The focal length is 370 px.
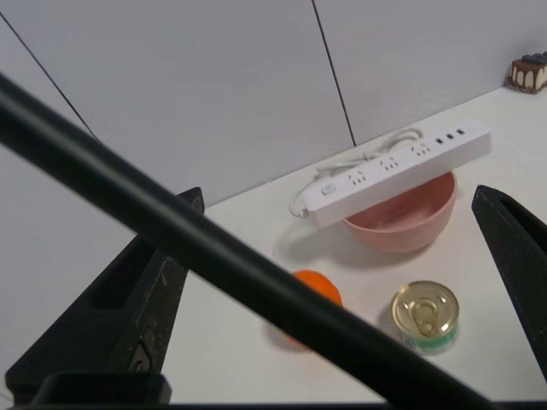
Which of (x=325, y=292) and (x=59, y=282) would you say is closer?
(x=325, y=292)

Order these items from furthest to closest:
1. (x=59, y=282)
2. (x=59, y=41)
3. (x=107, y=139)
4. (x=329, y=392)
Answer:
1. (x=59, y=282)
2. (x=107, y=139)
3. (x=59, y=41)
4. (x=329, y=392)

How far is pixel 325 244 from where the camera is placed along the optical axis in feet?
1.70

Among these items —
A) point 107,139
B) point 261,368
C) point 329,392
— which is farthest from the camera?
point 107,139

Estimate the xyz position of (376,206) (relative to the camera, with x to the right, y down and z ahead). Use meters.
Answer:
(0.138, 0.002, 0.478)

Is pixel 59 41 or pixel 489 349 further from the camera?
pixel 59 41

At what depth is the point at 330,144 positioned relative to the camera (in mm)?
683

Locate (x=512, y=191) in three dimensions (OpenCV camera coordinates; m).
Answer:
(0.312, -0.018, 0.449)

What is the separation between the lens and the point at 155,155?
2.129ft

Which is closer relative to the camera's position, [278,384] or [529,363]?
[529,363]

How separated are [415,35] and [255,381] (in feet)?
1.85

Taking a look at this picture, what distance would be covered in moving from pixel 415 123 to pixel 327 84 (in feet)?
0.62

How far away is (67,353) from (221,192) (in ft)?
2.12

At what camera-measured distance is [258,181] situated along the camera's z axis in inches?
27.78

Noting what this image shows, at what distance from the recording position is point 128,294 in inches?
3.23

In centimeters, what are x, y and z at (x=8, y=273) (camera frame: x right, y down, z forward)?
(-45.2, 11.7, 67.0)

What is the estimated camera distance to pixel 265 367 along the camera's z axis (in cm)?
40.7

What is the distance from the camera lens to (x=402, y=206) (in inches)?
19.28

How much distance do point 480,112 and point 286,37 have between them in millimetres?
358

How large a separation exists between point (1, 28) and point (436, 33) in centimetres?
63.2

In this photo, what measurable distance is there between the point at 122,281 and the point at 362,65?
604 mm

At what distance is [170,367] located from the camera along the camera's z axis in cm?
46.1

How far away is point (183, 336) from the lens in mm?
491
